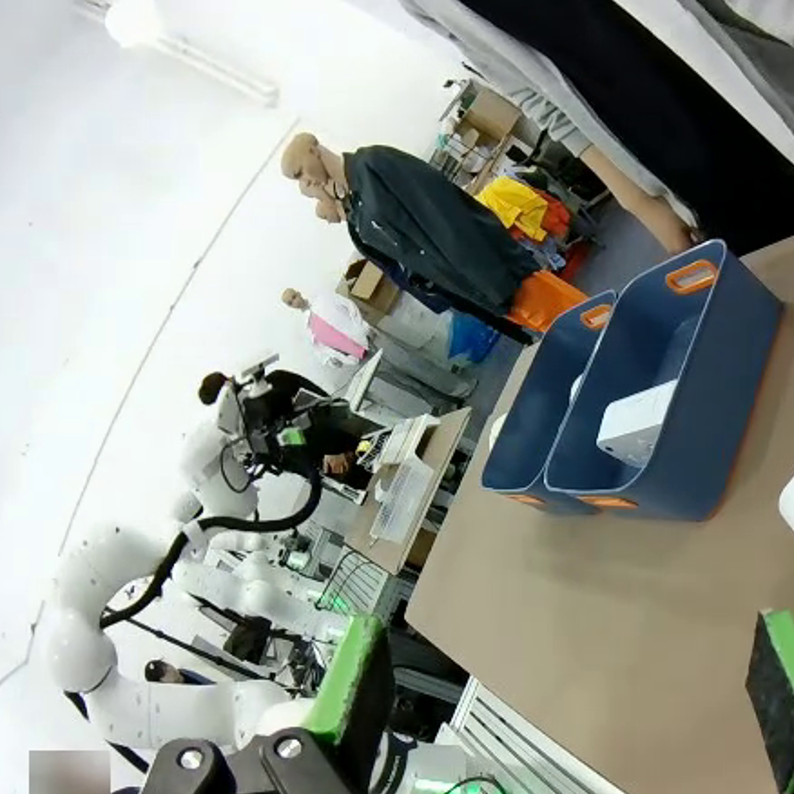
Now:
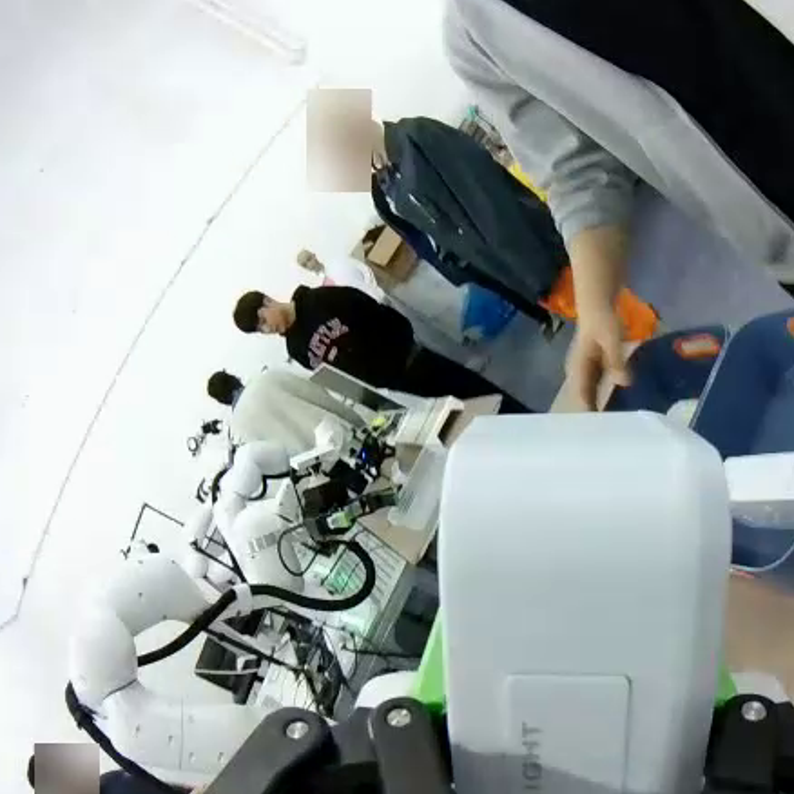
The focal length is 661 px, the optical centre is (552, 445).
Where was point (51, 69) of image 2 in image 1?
[34, 124]
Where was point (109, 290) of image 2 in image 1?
[102, 336]
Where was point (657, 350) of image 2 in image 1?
[567, 326]
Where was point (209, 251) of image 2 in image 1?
[196, 293]
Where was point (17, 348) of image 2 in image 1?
[15, 396]
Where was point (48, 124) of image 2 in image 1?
[34, 177]
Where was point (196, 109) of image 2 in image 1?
[177, 156]
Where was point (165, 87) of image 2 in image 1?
[146, 136]
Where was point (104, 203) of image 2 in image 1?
[92, 252]
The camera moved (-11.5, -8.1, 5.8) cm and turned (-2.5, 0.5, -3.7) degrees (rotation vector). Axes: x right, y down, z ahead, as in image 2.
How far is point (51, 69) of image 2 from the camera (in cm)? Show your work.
In image 1: (34, 124)
Lens distortion: too large to triangulate
Depth: about 329.9 cm
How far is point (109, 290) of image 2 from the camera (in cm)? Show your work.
In image 1: (102, 336)
Lens distortion: too large to triangulate
Depth: about 378.6 cm
